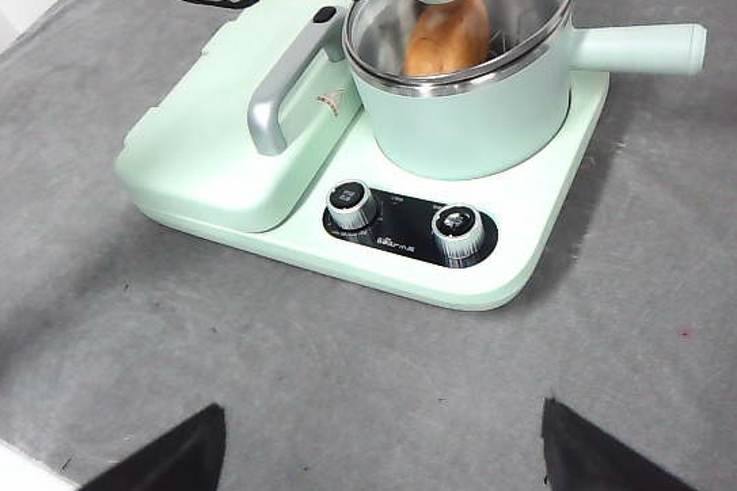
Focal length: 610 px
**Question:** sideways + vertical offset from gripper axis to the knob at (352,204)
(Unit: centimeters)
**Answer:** Aligning the claw with the knob at (352,204) in the end effector's frame takes 2.2 centimeters to the left and 3.7 centimeters down.

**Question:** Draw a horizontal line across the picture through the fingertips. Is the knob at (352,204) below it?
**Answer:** No.

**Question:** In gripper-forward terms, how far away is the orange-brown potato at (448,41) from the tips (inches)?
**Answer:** The orange-brown potato at (448,41) is 13.2 inches ahead.

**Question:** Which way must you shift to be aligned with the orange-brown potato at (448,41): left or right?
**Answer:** The orange-brown potato at (448,41)? right.

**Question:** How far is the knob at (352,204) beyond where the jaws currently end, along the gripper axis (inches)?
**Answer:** 12.6 inches ahead.

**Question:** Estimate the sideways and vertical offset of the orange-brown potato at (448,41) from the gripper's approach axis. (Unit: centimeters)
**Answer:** Move 4.4 centimeters to the right and 7.0 centimeters up.

